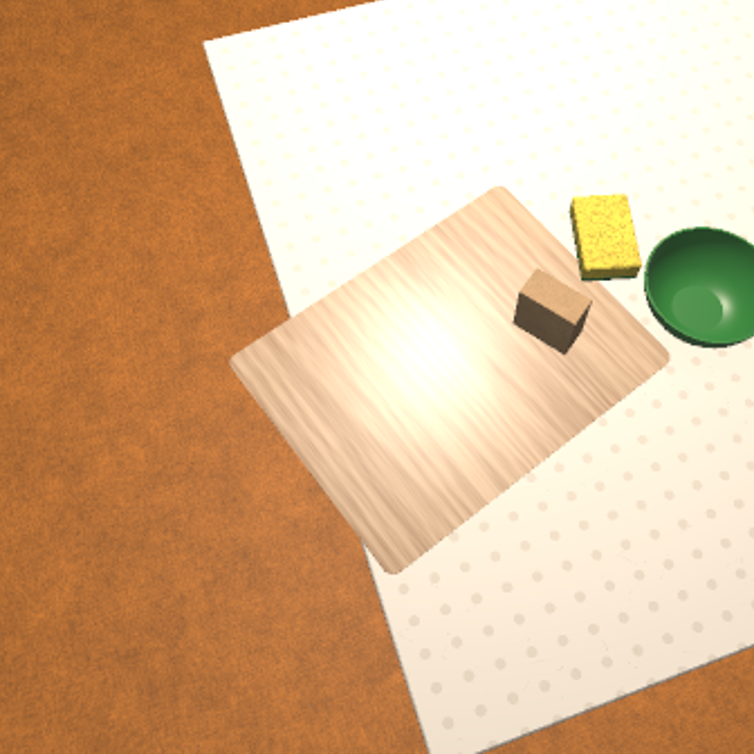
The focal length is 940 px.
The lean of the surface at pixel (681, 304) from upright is 88°.
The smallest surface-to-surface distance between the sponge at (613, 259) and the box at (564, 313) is 62 millimetres.
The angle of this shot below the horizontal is 66°.
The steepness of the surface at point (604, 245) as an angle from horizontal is 0°.
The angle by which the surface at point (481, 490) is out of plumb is 90°.
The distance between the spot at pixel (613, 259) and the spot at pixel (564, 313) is 135 millimetres.
